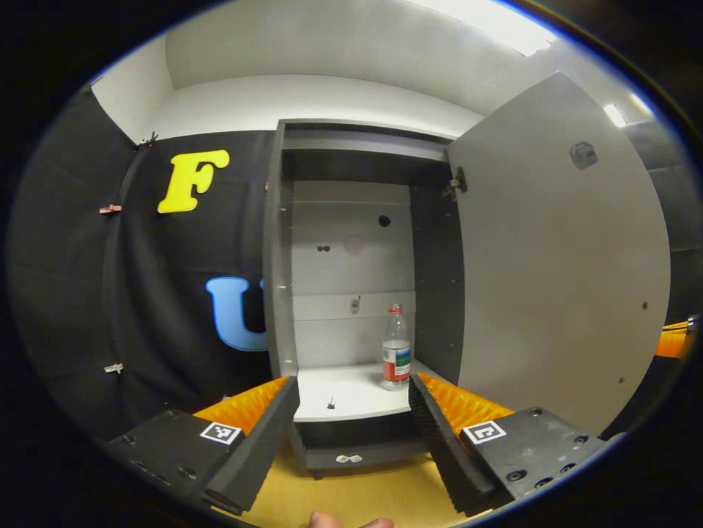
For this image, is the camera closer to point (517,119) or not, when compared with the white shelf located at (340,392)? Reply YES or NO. YES
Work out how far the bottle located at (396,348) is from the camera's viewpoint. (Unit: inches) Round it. 18 inches
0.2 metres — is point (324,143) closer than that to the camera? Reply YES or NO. NO
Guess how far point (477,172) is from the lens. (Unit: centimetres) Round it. 35 centimetres
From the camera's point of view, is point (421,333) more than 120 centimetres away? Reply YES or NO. NO
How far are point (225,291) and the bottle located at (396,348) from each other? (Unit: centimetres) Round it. 58 centimetres
